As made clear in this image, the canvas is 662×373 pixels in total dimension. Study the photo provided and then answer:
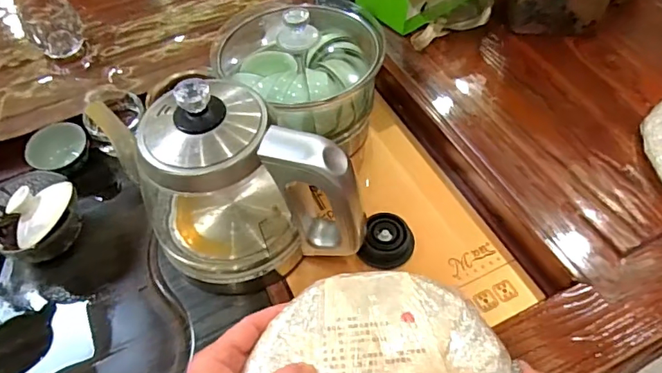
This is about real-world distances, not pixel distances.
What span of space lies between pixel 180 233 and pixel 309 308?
0.168m

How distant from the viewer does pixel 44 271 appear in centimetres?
48.0

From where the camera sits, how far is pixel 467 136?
1.625 feet

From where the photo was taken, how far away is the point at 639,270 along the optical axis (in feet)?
1.327

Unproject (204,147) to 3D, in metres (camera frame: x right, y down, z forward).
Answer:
(-0.094, -0.029, 0.373)

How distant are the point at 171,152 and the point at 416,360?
22.5cm

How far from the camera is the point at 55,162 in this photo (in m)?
0.518

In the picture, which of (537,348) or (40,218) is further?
(40,218)

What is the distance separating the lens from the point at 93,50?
2.027ft

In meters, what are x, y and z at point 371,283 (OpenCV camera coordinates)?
(0.028, 0.066, 0.339)

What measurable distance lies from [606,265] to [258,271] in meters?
0.290

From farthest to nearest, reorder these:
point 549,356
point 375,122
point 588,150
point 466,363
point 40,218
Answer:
point 375,122
point 588,150
point 40,218
point 549,356
point 466,363

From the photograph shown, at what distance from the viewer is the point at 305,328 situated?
325 mm

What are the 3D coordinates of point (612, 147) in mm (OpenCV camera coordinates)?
(273, -38, 483)

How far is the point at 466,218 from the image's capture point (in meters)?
0.478

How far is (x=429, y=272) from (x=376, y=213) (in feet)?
0.239

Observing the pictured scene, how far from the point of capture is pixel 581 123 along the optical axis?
50.5 centimetres

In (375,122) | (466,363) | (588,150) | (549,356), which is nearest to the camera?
(466,363)

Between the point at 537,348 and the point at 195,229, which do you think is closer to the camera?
the point at 537,348

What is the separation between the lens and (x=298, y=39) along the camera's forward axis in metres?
0.465

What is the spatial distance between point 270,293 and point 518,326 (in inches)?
8.07

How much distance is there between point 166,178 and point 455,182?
0.927ft

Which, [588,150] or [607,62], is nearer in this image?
[588,150]
